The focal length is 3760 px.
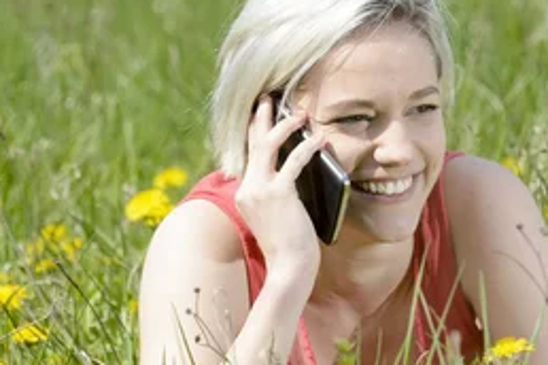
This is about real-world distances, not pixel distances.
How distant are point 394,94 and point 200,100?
128 inches

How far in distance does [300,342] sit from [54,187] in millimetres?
1568

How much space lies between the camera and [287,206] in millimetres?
5694

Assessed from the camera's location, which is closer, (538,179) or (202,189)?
(202,189)

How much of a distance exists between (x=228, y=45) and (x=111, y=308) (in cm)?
73

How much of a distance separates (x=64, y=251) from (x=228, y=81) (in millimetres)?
1264

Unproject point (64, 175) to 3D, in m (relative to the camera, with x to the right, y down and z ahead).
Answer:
(-0.43, -0.02, 7.75)

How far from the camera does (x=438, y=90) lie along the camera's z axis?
19.4ft

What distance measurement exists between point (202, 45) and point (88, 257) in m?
2.87

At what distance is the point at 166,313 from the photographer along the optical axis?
5816 mm

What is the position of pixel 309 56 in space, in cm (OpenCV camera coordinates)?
(5, -19, 572)

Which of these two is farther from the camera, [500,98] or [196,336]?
[500,98]

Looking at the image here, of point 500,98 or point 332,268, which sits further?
point 500,98

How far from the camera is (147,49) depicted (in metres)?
10.2

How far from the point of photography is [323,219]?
5743 mm

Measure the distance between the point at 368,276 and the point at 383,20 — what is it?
0.58 meters

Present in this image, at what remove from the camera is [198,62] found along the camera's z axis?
9841 mm

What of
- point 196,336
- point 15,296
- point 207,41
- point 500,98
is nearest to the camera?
point 196,336

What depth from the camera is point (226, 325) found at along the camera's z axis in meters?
5.70

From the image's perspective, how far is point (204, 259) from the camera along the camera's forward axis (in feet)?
19.4

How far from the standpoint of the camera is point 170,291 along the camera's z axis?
5844 mm

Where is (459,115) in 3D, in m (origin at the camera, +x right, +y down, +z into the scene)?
(0.42, -0.15, 8.40)

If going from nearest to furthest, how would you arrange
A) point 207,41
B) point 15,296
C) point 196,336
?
point 196,336
point 15,296
point 207,41
